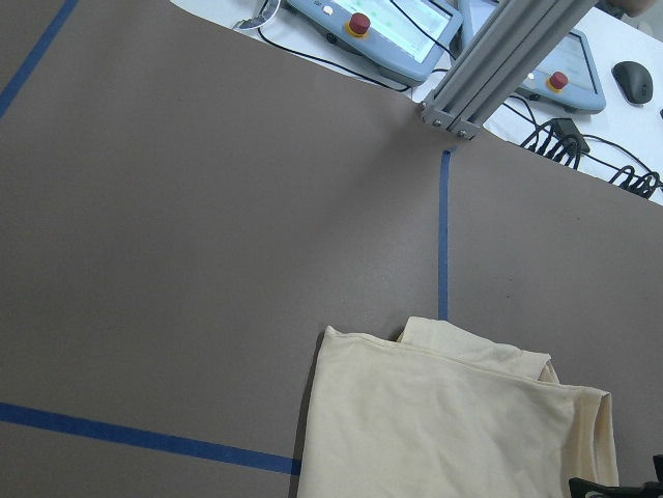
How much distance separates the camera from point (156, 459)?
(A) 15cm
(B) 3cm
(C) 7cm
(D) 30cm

(D) 30cm

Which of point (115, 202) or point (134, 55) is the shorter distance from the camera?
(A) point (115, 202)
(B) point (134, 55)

(A) point (115, 202)

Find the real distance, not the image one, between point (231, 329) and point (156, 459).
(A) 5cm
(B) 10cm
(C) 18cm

(B) 10cm

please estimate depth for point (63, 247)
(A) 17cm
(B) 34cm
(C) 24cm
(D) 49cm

(B) 34cm

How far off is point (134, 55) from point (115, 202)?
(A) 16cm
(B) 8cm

(A) 16cm

